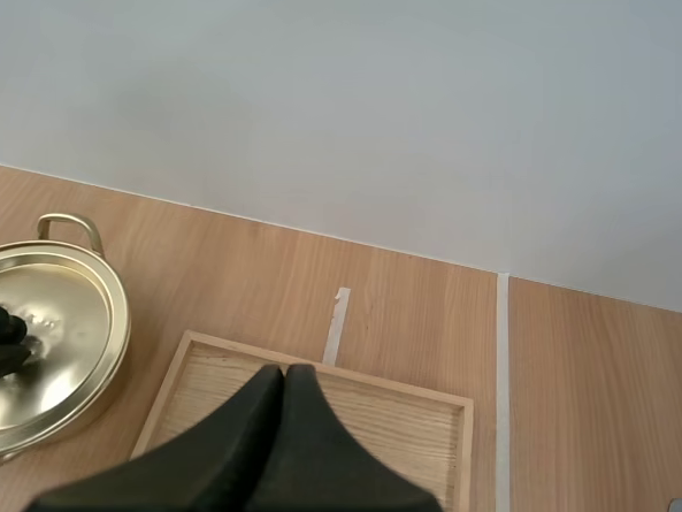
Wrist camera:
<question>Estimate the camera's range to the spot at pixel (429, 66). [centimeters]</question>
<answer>30.6 centimeters</answer>
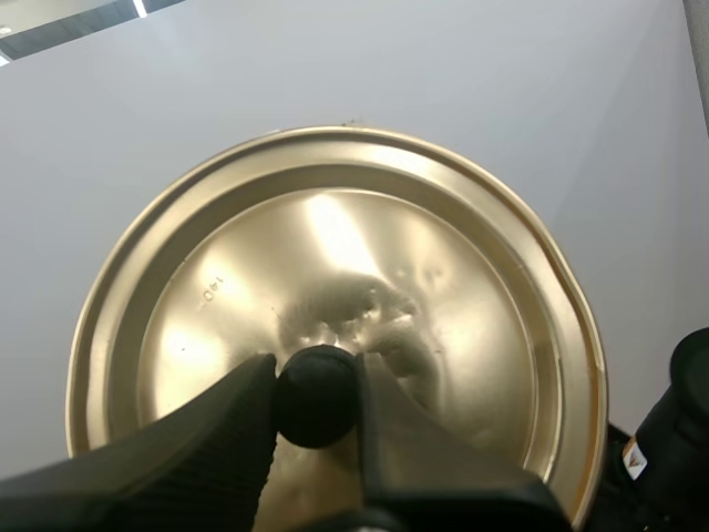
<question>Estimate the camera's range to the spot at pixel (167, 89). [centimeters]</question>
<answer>43.3 centimeters</answer>
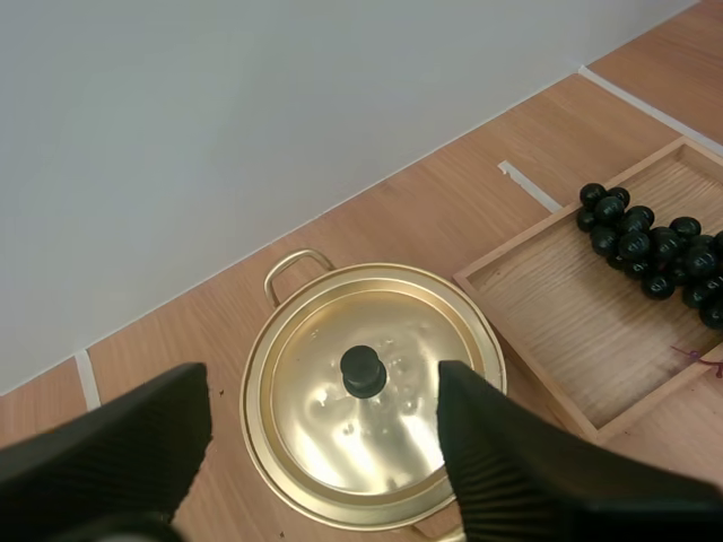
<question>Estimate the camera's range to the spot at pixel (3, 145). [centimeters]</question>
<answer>26.3 centimeters</answer>
